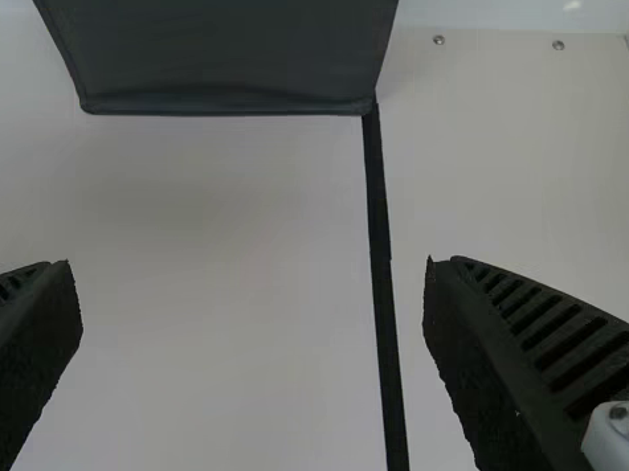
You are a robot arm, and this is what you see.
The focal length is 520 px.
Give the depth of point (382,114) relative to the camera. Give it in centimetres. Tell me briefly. The camera sees point (382,114) at a depth of 54.7 centimetres.
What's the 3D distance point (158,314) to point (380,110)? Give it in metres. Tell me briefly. The Euclidean distance from point (158,314) to point (380,110) measures 0.304 metres.
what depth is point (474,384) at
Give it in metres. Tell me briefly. The depth of point (474,384) is 0.090 metres.
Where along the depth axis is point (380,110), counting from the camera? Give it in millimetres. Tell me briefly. Point (380,110) is at a depth of 548 millimetres.
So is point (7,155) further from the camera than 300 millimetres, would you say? Yes
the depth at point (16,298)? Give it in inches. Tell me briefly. Relative to the camera, point (16,298) sits at a depth of 3.7 inches.
